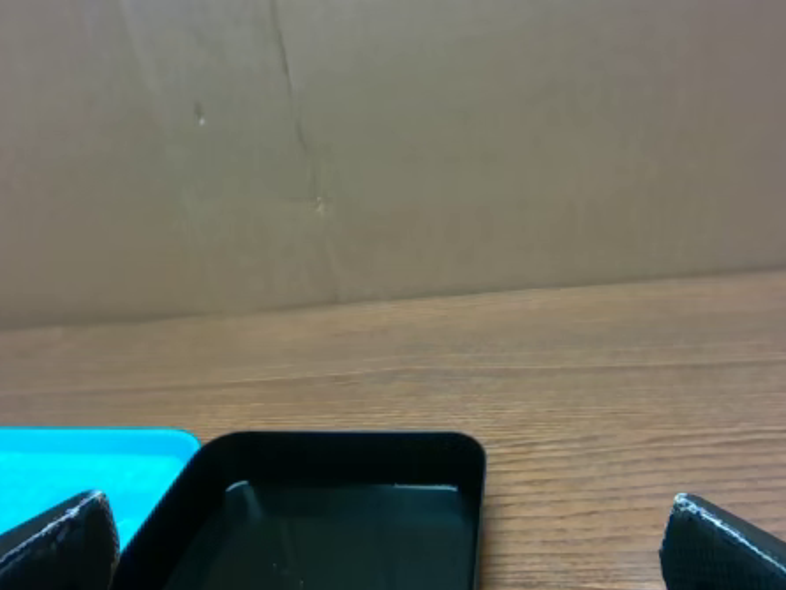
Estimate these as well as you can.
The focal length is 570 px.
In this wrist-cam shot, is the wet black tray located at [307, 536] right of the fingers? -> no
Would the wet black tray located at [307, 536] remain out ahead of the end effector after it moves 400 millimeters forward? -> no
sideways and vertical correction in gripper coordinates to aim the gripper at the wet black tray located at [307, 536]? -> left: 48 millimeters, then down: 192 millimeters
